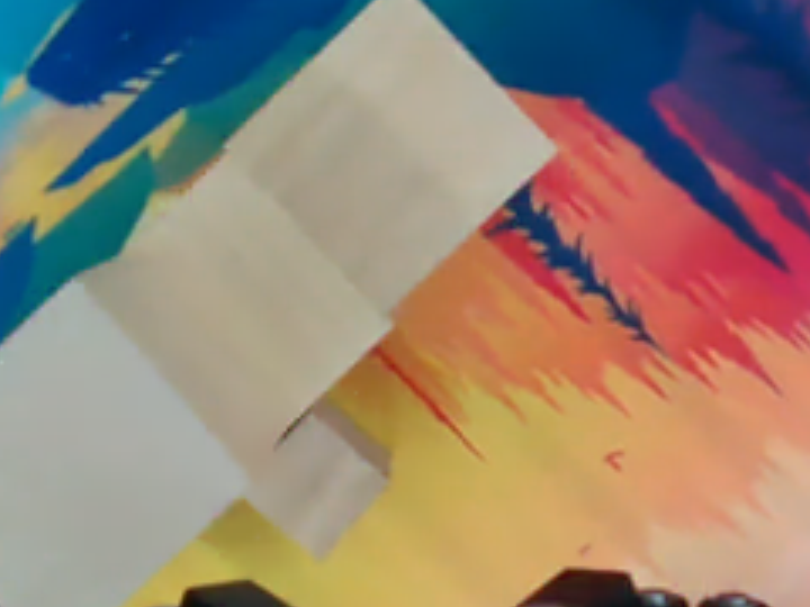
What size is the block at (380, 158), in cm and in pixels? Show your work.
Real size: about 6.3 cm
Edges: (307, 232), (474, 65)
Size in pixels = sqrt((474 - 307)^2 + (232 - 65)^2) = 236 px
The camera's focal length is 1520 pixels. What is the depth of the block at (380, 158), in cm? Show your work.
Depth = focal length * real size / size in pixels = 1520 * 6.3 / 236 = 40.6 cm
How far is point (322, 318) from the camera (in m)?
0.406
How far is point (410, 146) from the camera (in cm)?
40.6
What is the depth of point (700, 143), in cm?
46.9
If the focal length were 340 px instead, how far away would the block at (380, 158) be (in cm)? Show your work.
Depth = focal length * real size / size in pixels = 340 * 6.3 / 236 = 9.1 cm
